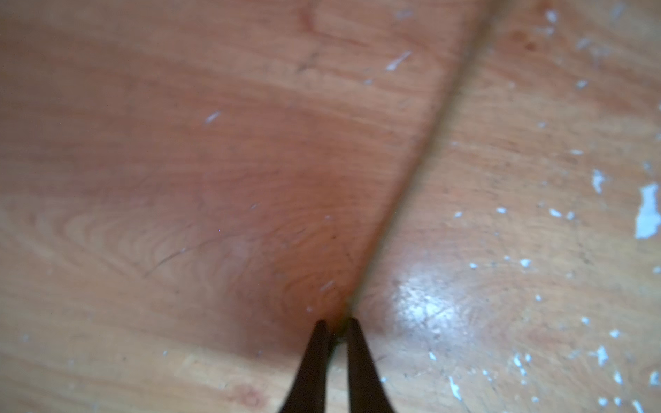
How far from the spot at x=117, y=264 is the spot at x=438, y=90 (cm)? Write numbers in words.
Thirteen centimetres
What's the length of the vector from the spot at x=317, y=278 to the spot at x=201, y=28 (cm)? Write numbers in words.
Nine centimetres
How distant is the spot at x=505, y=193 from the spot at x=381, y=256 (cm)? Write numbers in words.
Five centimetres
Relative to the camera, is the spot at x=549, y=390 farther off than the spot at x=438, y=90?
Yes
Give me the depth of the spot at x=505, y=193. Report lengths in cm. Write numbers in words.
Nine centimetres
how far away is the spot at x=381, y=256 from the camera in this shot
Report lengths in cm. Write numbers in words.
Nine centimetres
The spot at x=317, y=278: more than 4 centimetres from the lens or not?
Yes
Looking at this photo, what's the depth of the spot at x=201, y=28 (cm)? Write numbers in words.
Eight centimetres
